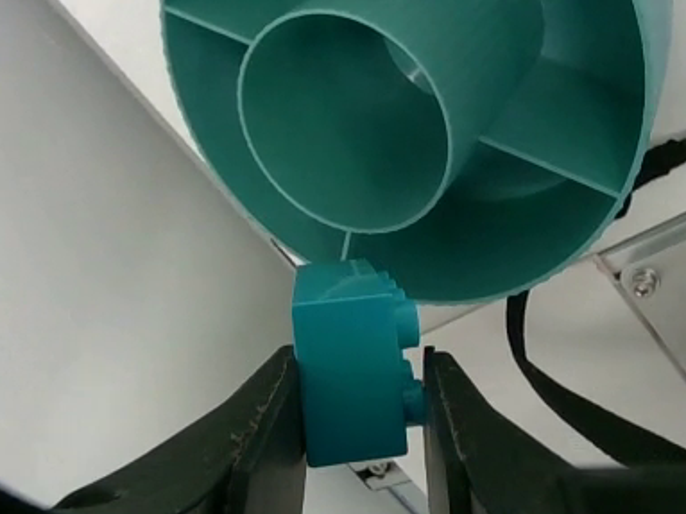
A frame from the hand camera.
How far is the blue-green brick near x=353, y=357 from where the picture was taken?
5.2 inches.
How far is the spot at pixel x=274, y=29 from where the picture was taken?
6.8 inches.
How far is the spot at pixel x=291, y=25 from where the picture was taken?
7.1 inches.
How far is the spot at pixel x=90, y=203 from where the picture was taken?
17.3 inches.
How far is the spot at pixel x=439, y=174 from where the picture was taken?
7.4 inches.
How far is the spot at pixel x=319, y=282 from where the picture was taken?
5.9 inches.
